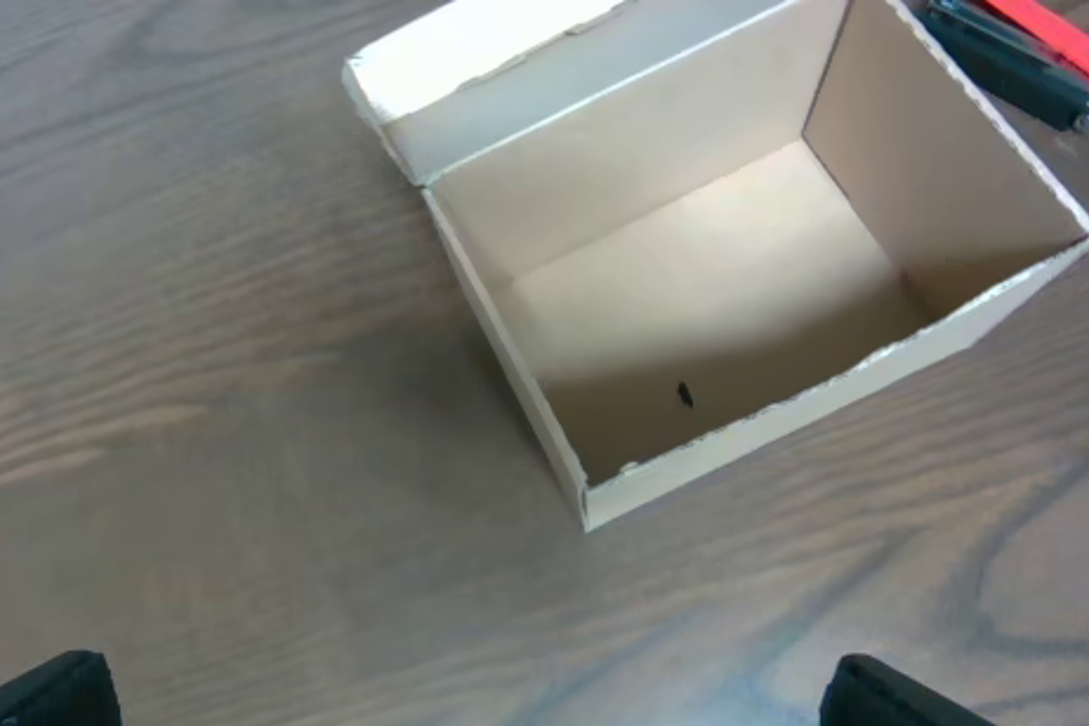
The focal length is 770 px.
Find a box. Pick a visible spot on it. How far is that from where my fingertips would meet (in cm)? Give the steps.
Where the fingertips would meet: pixel (452, 696), depth: about 9.5 cm
Box: pixel (750, 210), depth: about 37.7 cm
Ahead = object depth - fingertip depth = 37.7 - 9.5 = 28.2 cm
Right of the fingertips: about 14.5 cm
Down from the fingertips: about -14.0 cm
Straight-line distance = sqrt(ahead^2 + right^2 + down^2) = sqrt(28.2^2 + 14.5^2 + (-14.0)^2) = 34.7 cm
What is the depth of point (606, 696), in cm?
32.9
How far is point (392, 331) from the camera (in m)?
0.395
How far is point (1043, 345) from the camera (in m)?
0.335
